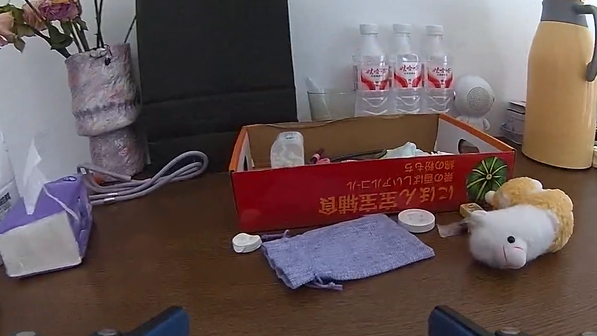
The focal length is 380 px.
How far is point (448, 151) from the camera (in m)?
0.575
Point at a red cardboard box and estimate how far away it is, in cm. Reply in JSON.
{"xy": [371, 190], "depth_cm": 39.9}
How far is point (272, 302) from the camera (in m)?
0.300
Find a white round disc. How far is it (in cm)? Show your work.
Location: (415, 220)
Edges: (397, 221), (435, 221)
Apparent span = 435 - 397 = 38 px
Real span ≈ 4.0 cm
Distance = focal length * real span / apparent span = 380 * 4.0 / 38 = 40.0 cm
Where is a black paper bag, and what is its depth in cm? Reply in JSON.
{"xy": [215, 64], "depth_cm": 54.9}
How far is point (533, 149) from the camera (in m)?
0.574
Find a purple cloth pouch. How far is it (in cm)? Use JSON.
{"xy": [346, 252], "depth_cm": 34.3}
